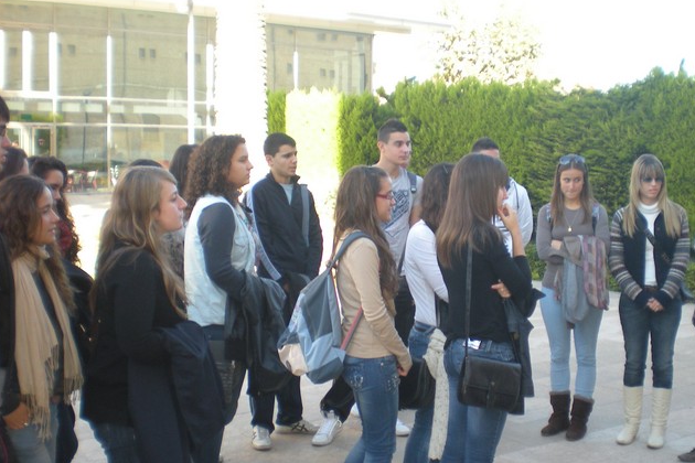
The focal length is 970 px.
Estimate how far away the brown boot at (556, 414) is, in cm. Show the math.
Edge pixels: (563, 392), (553, 436)
True size parallel to the image plane ~ 26.9 cm
Size in the image = sqrt((563 - 553)**2 + (436 - 392)**2) = 45 px
Distance from the camera = focal length * true size / size in the image = 970 * 26.9 / 45 = 579.8 cm
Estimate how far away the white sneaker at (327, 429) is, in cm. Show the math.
Edge pixels: (333, 413), (317, 447)
True size parallel to the image plane ~ 21.6 cm
Size in the image = sqrt((333 - 317)**2 + (447 - 413)**2) = 38 px
Distance from the camera = focal length * true size / size in the image = 970 * 21.6 / 38 = 551.4 cm
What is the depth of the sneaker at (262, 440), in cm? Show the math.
Edge pixels: (262, 426), (262, 451)
True size parallel to the image plane ~ 14.0 cm
Size in the image = 451 - 426 = 25 px
Distance from the camera = focal length * true size / size in the image = 970 * 14.0 / 25 = 543.2 cm
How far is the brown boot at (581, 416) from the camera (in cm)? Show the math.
Edge pixels: (583, 398), (574, 441)
True size parallel to the image plane ~ 26.2 cm
Size in the image = sqrt((583 - 574)**2 + (441 - 398)**2) = 44 px
Distance from the camera = focal length * true size / size in the image = 970 * 26.2 / 44 = 577.6 cm
